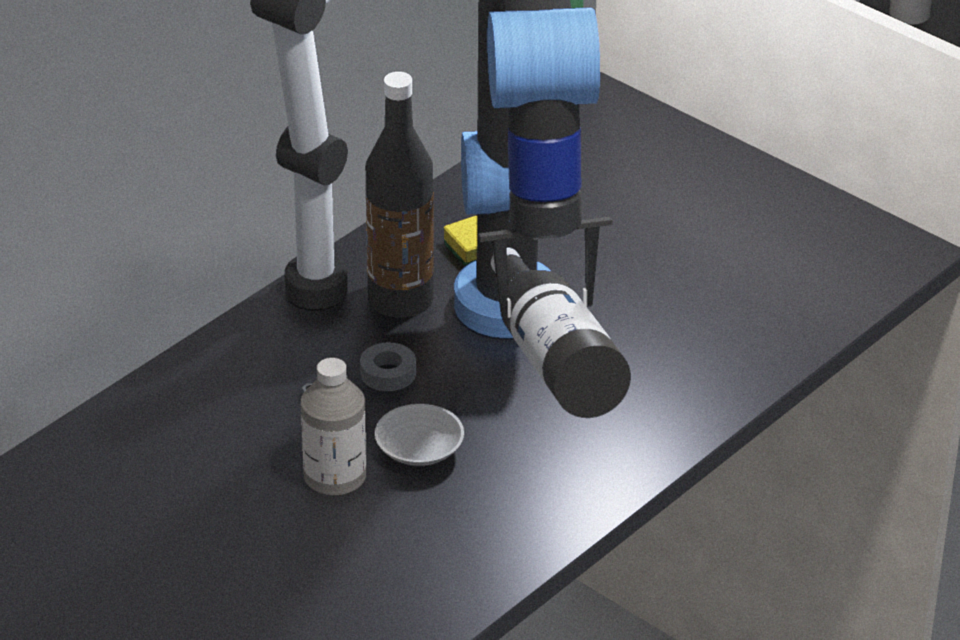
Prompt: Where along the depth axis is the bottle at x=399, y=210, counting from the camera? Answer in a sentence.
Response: The z-distance from the camera to the bottle at x=399, y=210 is 3.31 meters.

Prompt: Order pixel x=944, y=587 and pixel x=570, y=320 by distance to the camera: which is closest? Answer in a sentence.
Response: The nearer to the camera, of pixel x=944, y=587 and pixel x=570, y=320, is pixel x=570, y=320.

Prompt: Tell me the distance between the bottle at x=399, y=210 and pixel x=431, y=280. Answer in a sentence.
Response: Between the bottle at x=399, y=210 and pixel x=431, y=280, the distance is 0.13 meters.

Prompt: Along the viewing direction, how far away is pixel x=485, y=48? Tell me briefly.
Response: The distance between the lens and pixel x=485, y=48 is 3.18 meters.

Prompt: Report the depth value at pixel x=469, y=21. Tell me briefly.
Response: The camera depth at pixel x=469, y=21 is 5.55 meters.

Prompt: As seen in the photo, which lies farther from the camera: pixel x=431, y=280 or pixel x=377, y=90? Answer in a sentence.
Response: Given pixel x=431, y=280 and pixel x=377, y=90, the farther one from the lens is pixel x=377, y=90.

